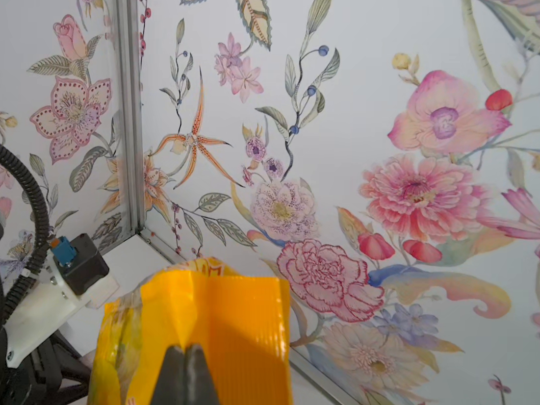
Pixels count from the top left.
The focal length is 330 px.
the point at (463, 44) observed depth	36.6 centimetres
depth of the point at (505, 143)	38.7 centimetres
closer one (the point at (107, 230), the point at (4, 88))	The point at (4, 88)
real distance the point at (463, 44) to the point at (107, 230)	70.6 centimetres
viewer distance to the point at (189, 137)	60.0 centimetres
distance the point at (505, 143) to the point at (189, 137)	43.3 centimetres
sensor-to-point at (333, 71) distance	43.3 centimetres
